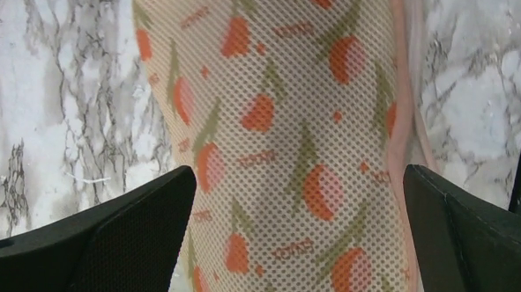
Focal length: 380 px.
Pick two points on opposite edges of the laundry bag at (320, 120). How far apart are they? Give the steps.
True span ≈ 15.5 cm
Edges: (167, 122), (412, 120)
Span in the image = √((412 - 167)² + (122 - 120)²) = 245 px
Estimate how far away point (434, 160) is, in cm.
25.0
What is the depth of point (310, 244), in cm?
20.1
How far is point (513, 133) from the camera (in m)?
0.241
